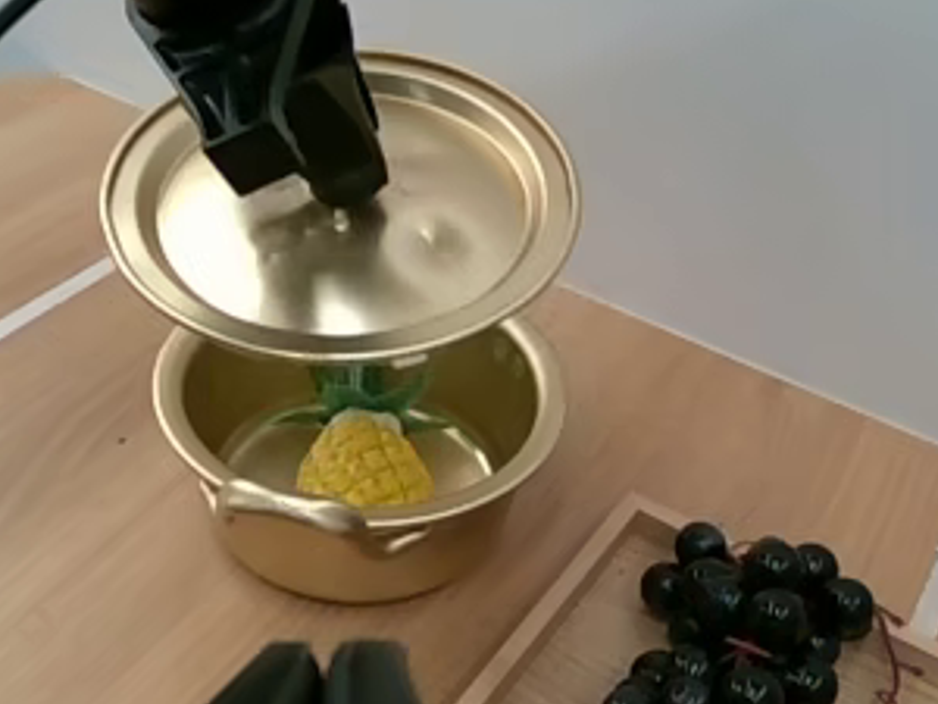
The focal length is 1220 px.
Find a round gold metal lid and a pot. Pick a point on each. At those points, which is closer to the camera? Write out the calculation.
Round gold metal lid: pixel (276, 273), depth ≈ 41.4 cm
Pot: pixel (498, 383), depth ≈ 52.9 cm
Depths: 41.4 < 52.9
Closer: round gold metal lid
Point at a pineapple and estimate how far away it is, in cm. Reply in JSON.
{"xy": [367, 464], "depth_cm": 47.2}
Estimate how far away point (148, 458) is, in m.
0.549
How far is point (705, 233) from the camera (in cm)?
61.5
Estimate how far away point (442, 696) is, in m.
0.460
